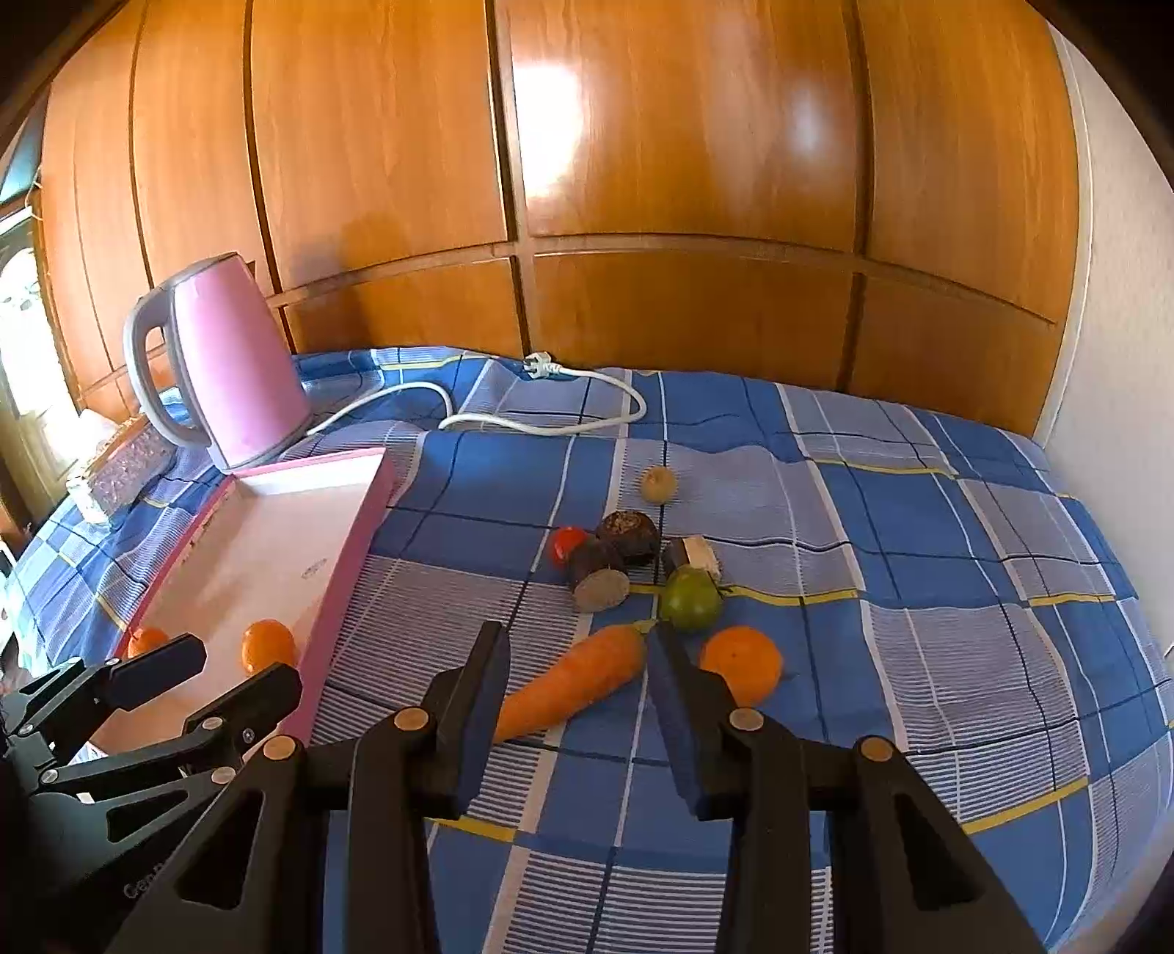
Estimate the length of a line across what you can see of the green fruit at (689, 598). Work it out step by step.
Actual size ≈ 3.3 cm
Opposite edges: (664, 588), (720, 611)
Size in pixels = √((720 − 664)² + (611 − 588)²) = 61 px
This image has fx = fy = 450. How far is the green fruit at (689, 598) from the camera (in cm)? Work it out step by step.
Distance from the camera = focal length × actual size / size in pixels = 450 × 3.3 / 61 = 24.3 cm
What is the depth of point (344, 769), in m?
0.064
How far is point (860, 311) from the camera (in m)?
0.407
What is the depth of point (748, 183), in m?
0.350
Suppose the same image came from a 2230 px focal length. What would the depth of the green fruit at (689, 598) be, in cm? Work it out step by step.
Distance from the camera = focal length × actual size / size in pixels = 2230 × 3.3 / 61 = 120.6 cm
